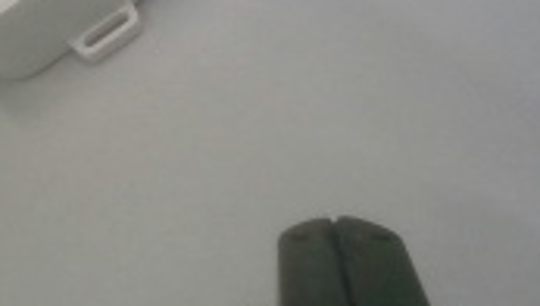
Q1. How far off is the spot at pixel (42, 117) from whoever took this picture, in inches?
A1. 8.1 in

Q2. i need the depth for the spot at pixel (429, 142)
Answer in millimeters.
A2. 183 mm

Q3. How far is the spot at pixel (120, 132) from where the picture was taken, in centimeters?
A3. 19.8 cm

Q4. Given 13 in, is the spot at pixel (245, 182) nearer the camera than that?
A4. Yes

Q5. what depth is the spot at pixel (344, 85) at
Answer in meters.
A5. 0.194 m

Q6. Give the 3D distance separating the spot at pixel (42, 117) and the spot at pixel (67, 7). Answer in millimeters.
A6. 33 mm

